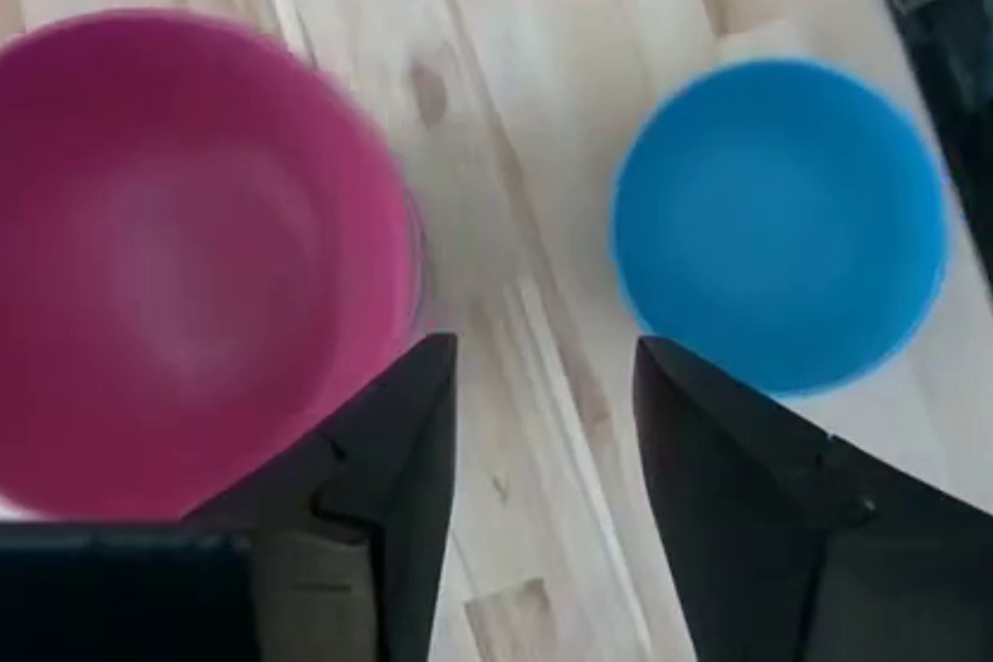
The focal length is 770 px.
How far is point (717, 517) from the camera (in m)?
0.076
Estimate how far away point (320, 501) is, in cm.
6.3
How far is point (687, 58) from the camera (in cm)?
42.1
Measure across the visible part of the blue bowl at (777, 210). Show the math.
True size ≈ 15.6 cm
Edge pixels: (634, 143), (933, 301)
Size in pixels = √((933 − 634)² + (301 − 143)²) = 338 px
